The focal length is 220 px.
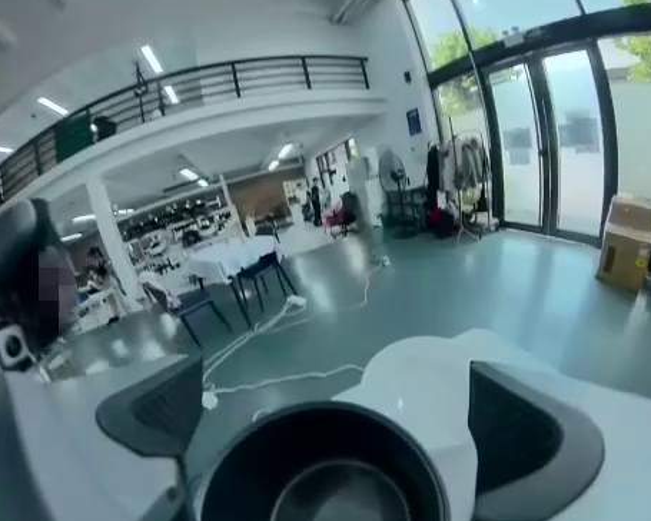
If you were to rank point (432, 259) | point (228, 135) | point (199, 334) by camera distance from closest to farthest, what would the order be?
point (199, 334)
point (432, 259)
point (228, 135)

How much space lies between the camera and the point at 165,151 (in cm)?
270.5

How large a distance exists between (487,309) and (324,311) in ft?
4.55

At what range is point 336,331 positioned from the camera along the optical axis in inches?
64.95

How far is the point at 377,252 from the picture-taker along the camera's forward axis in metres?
3.12

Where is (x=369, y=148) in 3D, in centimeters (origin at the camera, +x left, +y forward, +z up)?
(-96.0, 435.7, 247.4)

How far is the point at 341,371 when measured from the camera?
1256mm

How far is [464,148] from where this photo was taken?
7.697 feet

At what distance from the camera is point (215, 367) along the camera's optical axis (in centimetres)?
149.7

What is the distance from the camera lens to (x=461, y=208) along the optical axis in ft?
9.05

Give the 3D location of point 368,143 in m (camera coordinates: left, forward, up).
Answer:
(-0.927, 4.334, 2.567)

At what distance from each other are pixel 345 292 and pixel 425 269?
93.8 cm

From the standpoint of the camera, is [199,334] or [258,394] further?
[199,334]

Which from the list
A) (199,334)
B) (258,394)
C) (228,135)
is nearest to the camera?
(258,394)

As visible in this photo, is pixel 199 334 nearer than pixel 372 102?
Yes

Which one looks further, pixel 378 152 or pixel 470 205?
pixel 378 152

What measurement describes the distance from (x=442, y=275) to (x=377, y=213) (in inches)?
103.93

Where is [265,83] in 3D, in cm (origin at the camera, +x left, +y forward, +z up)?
(105.8, 303.1, 302.6)

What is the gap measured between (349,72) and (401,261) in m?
3.81

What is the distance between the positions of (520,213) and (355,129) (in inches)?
151.25

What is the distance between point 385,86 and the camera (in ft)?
10.88

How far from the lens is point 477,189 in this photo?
2608 mm

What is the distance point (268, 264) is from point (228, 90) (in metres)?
3.08
